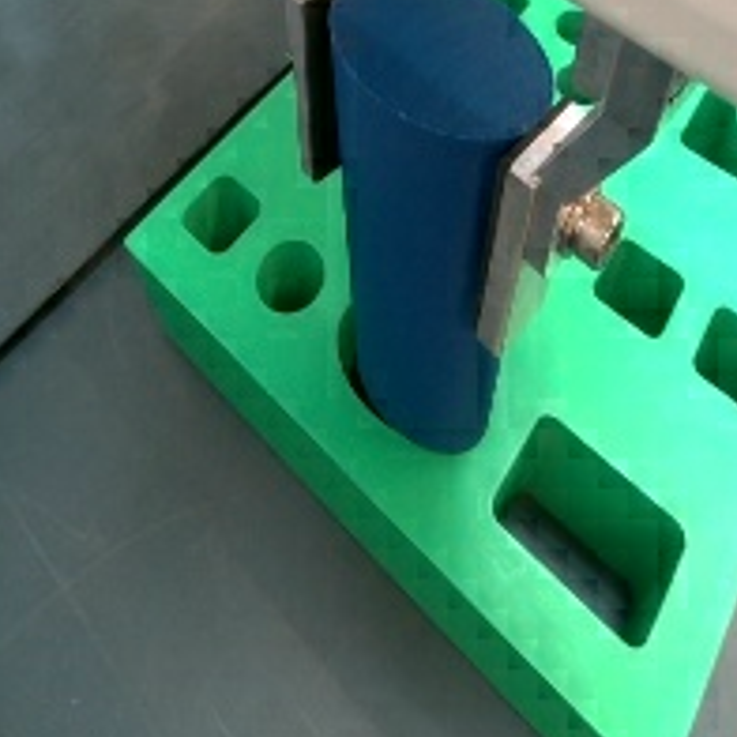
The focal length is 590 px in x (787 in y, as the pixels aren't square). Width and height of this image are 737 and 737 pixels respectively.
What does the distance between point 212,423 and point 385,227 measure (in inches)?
5.67

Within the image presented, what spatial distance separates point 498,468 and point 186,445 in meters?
0.14

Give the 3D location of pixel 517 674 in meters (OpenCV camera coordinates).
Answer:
(0.046, 0.071, 0.182)

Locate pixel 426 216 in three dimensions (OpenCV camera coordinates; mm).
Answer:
(13, -26, 132)

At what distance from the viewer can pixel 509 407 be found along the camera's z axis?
0.20m

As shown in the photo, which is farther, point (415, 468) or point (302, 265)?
point (302, 265)

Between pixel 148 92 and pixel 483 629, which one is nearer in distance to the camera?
pixel 483 629

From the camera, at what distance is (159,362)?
27.2cm

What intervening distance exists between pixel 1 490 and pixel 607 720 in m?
0.24

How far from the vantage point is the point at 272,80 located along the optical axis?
1.110 feet

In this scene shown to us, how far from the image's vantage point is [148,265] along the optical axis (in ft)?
0.76

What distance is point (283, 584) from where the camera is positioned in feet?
0.75

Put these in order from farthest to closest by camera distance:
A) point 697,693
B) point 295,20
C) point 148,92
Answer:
1. point 148,92
2. point 697,693
3. point 295,20

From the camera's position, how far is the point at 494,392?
190 mm

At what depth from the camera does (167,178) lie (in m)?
0.31

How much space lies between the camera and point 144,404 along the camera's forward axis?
263 mm

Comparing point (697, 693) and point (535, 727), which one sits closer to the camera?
point (697, 693)

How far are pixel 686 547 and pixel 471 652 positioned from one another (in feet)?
0.24

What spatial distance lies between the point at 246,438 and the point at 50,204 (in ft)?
0.43

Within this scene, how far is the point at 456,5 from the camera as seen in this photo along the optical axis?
13.6 cm

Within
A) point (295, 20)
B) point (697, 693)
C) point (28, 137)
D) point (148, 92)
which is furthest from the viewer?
point (148, 92)

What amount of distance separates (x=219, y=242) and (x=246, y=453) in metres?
0.07

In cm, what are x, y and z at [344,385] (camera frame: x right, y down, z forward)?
(-0.8, 0.4, 20.6)
